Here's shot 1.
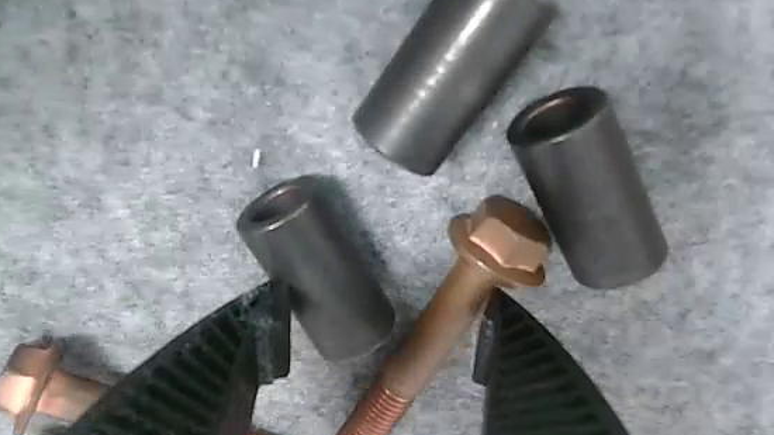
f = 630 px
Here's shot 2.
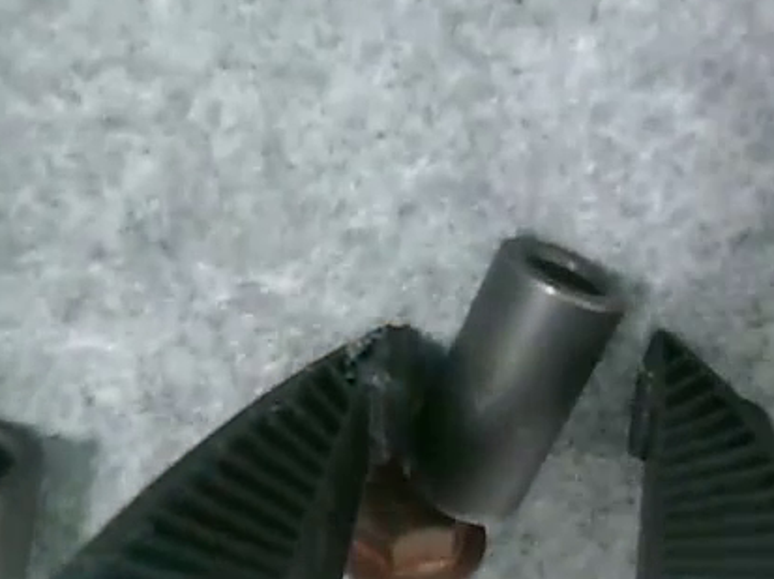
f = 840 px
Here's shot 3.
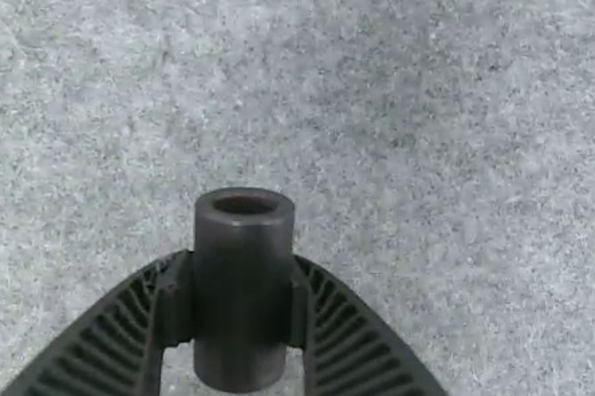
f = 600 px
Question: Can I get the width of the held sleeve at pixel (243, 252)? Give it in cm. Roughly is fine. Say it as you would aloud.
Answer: Two centimetres.

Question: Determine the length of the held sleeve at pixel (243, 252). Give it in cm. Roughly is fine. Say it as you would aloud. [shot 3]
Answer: Four centimetres.

